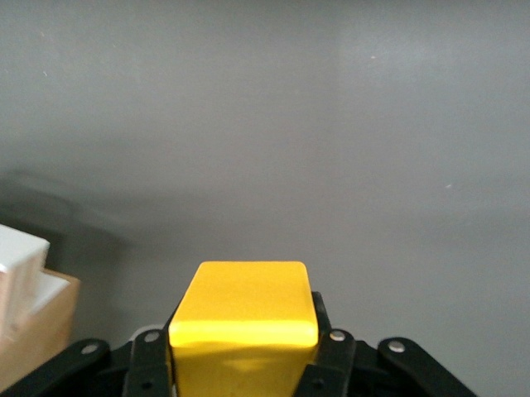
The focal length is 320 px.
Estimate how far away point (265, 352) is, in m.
0.108
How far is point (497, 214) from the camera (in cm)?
57.2
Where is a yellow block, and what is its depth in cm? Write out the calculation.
Position in the image: (243, 328)
Endpoints: (169, 329), (317, 329)
Apparent size = 317 - 169 = 148 px
Actual size ≈ 5.0 cm
Depth = focal length × actual size / apparent size = 320 × 5.0 / 148 = 10.8 cm
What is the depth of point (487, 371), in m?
0.676
